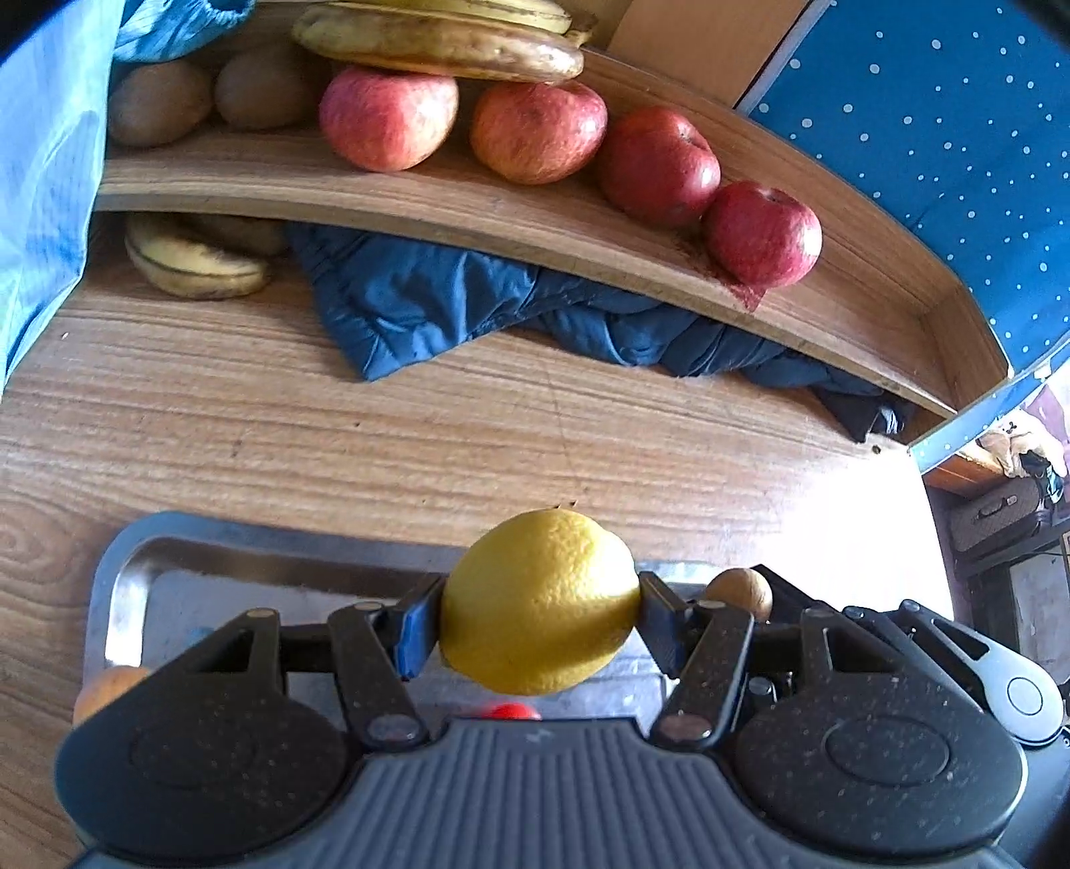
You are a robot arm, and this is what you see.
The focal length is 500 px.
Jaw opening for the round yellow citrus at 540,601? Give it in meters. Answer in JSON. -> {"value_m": 0.047}
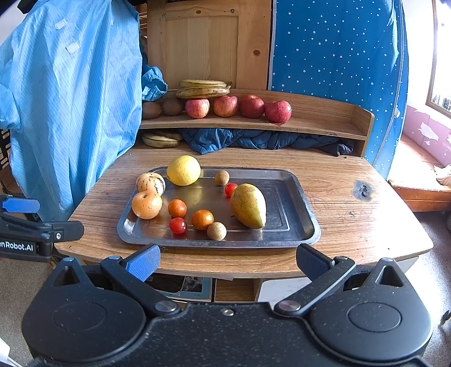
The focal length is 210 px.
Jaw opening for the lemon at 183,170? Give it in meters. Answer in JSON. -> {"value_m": 0.060}
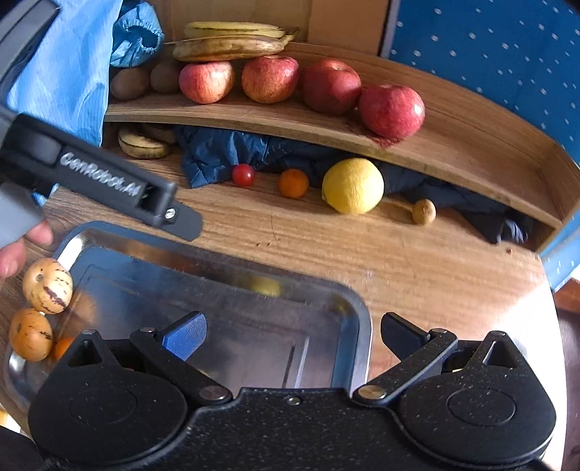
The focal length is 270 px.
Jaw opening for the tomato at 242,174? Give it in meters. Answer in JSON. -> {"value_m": 0.025}
